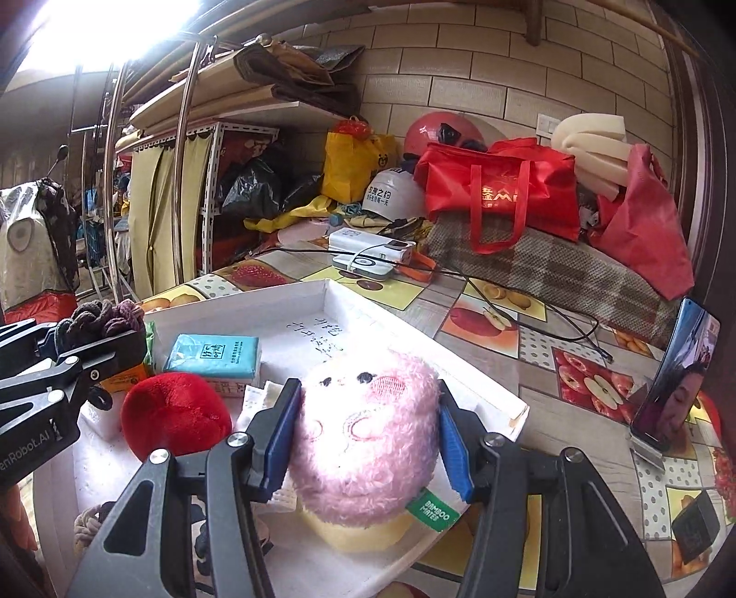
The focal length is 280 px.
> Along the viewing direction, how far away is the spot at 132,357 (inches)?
4.2
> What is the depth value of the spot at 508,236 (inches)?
21.4
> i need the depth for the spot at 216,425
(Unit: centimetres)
12.5
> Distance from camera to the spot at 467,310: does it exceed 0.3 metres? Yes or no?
Yes.
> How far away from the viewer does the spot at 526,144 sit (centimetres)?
51.8
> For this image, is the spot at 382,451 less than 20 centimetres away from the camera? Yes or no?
Yes.
